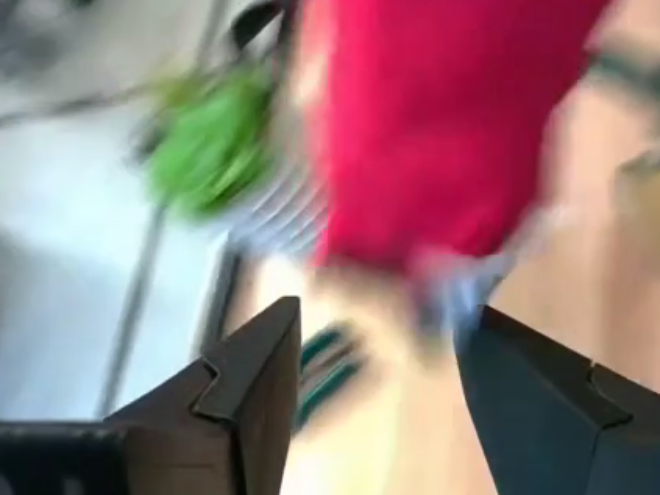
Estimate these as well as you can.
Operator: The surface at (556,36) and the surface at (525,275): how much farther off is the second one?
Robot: approx. 10.9 inches
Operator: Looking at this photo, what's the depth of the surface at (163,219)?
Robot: approx. 84.7 inches
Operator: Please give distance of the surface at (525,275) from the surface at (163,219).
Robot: approx. 78.1 inches
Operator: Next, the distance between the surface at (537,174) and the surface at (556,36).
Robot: approx. 1.0 inches
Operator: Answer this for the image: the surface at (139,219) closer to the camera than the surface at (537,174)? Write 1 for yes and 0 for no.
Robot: 0
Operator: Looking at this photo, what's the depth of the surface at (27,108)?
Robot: approx. 122.4 inches
